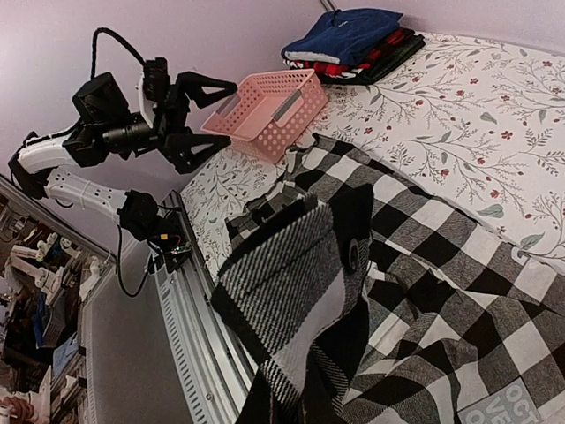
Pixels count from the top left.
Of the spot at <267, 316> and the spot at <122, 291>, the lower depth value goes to the spot at <267, 316>.
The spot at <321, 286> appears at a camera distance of 85 millimeters.
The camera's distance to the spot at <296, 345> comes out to 73 millimeters.
